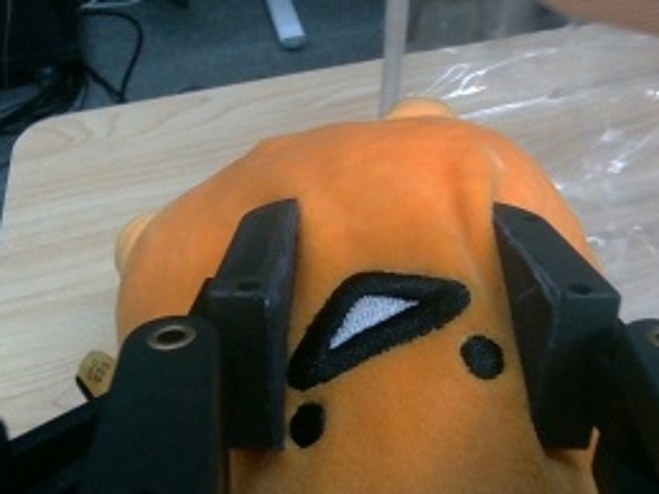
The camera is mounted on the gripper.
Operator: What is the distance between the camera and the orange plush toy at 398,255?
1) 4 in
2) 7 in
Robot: 1)
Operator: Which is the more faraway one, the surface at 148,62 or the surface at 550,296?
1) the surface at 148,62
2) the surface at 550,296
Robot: 1)
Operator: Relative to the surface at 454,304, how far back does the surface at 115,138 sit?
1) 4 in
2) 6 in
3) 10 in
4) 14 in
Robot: 3)
